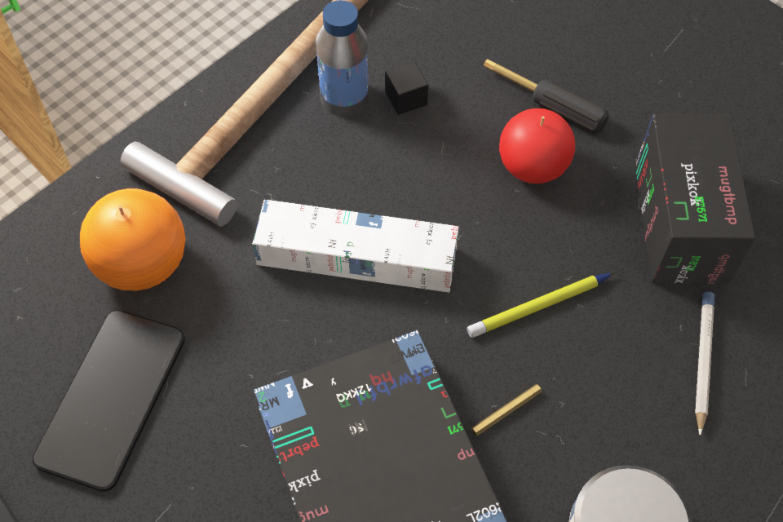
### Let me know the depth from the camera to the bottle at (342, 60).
90.7 centimeters

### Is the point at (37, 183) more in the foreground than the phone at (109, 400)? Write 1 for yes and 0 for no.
0

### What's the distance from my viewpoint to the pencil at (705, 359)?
84.0 centimeters

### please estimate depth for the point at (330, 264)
87.0 centimeters

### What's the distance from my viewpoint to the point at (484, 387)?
83.6 centimeters

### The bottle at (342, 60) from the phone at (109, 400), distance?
34.7 centimeters

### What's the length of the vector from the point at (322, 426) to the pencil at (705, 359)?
31.3 centimeters

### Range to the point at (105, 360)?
83.7 centimeters

